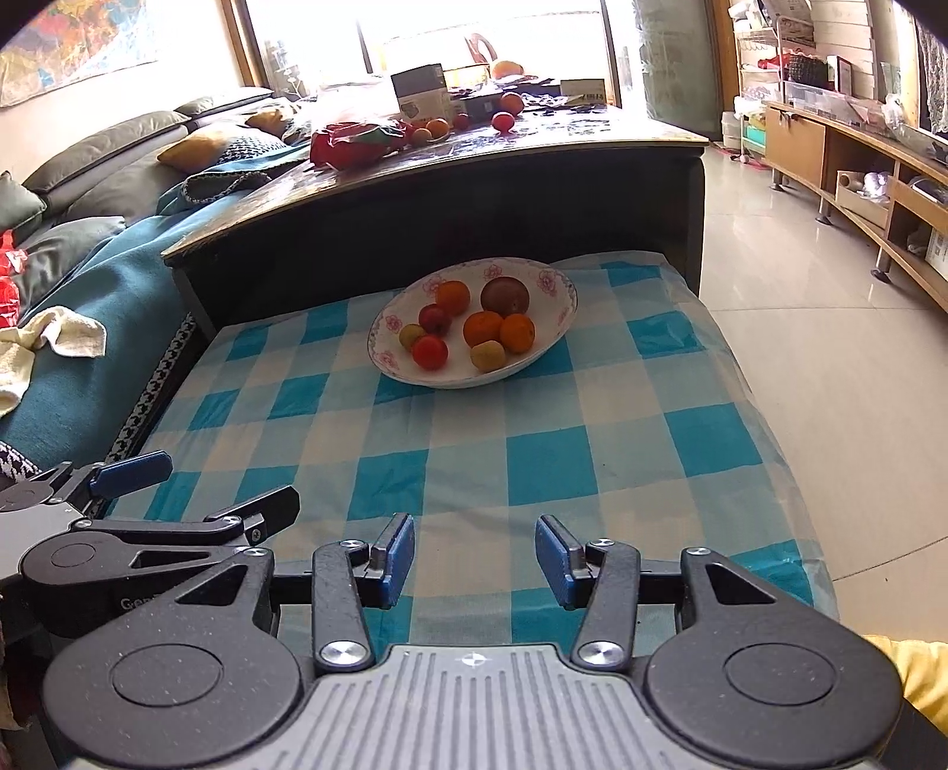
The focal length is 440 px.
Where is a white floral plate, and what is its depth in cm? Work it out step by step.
Location: (557, 296)
Opposite edges: (367, 350), (576, 298)
Span in pixels = sqrt((576 - 367)^2 + (350 - 298)^2) = 215 px
Real span ≈ 17.4 cm
Distance from the camera = focal length * real span / span in pixels = 440 * 17.4 / 215 = 35.6 cm
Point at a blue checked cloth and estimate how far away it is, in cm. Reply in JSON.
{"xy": [534, 451], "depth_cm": 28.0}
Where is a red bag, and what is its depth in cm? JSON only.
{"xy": [356, 139], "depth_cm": 39.9}
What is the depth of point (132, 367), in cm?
38.0
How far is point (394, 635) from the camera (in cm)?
21.2
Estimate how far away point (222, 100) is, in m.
1.349
